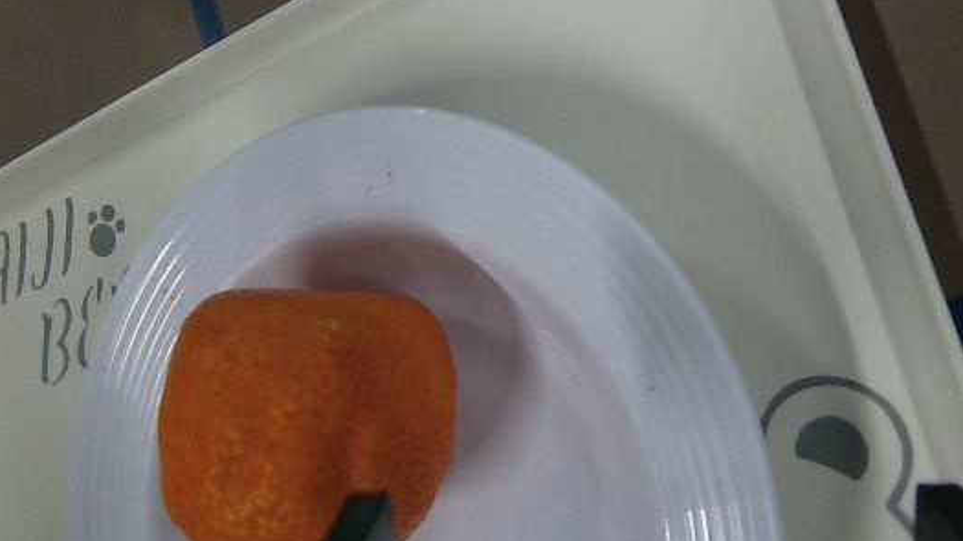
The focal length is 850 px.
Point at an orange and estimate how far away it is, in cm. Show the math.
Location: (307, 398)
Opposite edges: (158, 426), (451, 434)
Size in the image = sqrt((451 - 158)**2 + (434 - 426)**2) = 293 px
Real size ~ 6.9 cm
Depth = focal length * real size / size in the image = 850 * 6.9 / 293 = 20.0 cm
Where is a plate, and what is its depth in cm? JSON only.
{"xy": [608, 505], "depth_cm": 22.5}
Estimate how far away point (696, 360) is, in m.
0.20
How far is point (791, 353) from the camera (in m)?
0.21
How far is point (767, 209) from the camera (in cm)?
21.4
